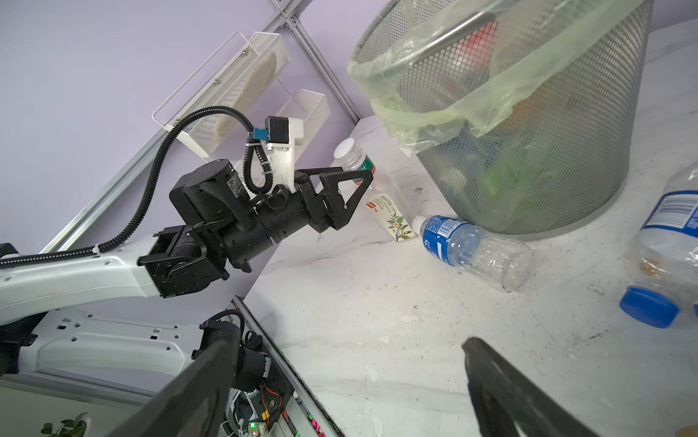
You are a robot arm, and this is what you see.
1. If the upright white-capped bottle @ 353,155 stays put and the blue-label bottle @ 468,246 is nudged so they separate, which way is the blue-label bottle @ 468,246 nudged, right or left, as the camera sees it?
right
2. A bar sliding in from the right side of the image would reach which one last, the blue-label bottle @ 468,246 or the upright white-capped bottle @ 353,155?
the upright white-capped bottle
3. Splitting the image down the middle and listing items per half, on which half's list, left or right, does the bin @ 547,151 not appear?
left
